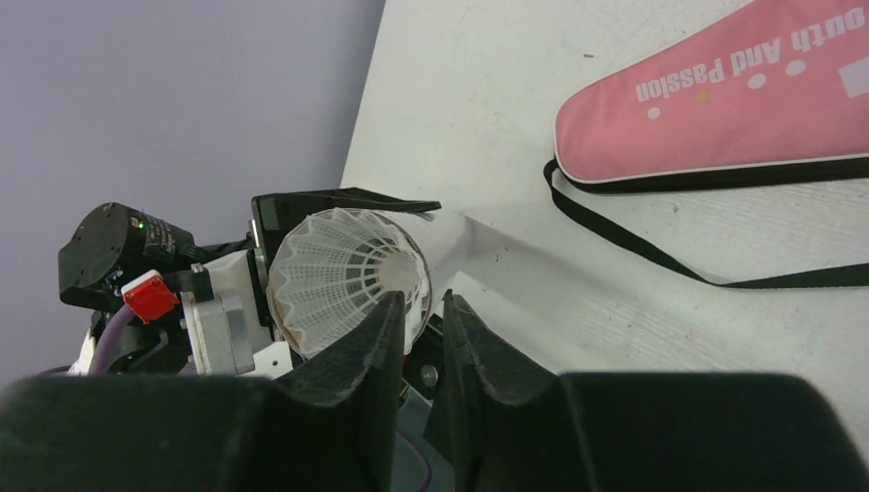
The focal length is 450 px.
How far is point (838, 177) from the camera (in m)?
0.313
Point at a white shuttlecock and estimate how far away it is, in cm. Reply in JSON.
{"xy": [348, 258], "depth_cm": 19.9}
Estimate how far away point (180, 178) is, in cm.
64.4
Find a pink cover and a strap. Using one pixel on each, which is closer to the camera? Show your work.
Pink cover: at (746, 97), depth ≈ 34.7 cm
Strap: at (849, 276), depth ≈ 30.8 cm
Comparison: 30.8 < 34.7
Closer: strap
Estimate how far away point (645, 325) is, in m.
0.405
